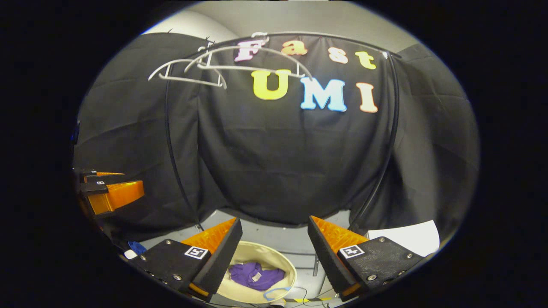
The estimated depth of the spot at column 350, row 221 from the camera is 1082 millimeters.
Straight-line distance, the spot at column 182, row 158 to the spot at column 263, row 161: 681 millimeters.
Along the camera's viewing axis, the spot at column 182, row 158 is 935 millimeters out.
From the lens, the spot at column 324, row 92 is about 876 millimeters away.
